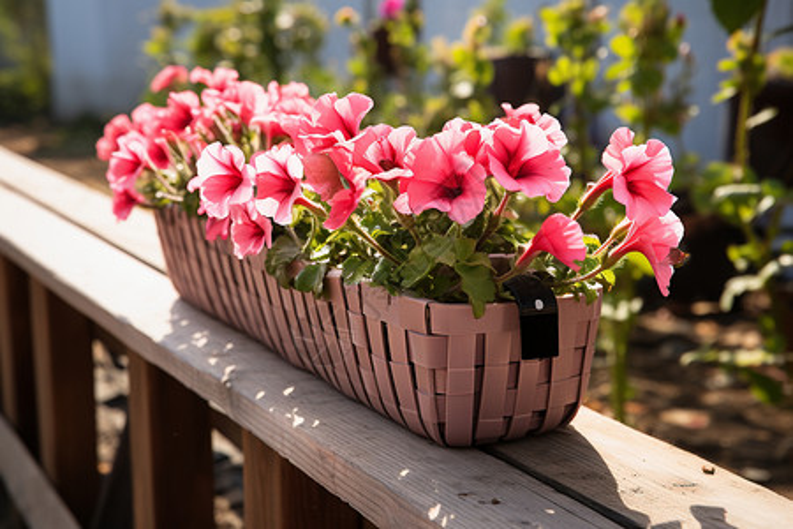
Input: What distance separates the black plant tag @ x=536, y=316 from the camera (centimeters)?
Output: 141.5 cm.
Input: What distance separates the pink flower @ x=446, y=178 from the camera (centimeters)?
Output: 137.6 cm.
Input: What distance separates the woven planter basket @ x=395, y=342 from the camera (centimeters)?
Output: 146.5 cm.
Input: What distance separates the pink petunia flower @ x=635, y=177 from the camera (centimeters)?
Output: 139.5 cm.
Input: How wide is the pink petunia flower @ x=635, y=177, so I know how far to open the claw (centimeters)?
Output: 8.5 cm.
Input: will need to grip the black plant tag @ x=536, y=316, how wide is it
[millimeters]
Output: 35 mm.
